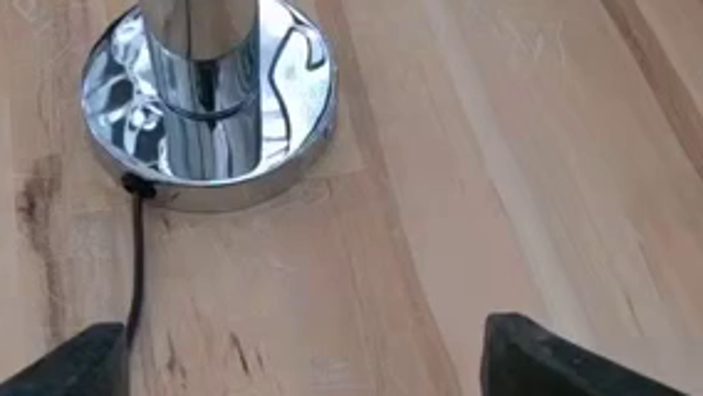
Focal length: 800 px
Q1. From where this photo was taken, how far away is pixel (553, 33) in centimetres? Just the number.
A1. 34.9

Q2. So how far away from us is pixel (159, 241) in this picture in centimetres? Just the number.
A2. 28.2

Q3. What is the distance between the camera and pixel (422, 60) in centimetres? Just the number.
A3. 33.6

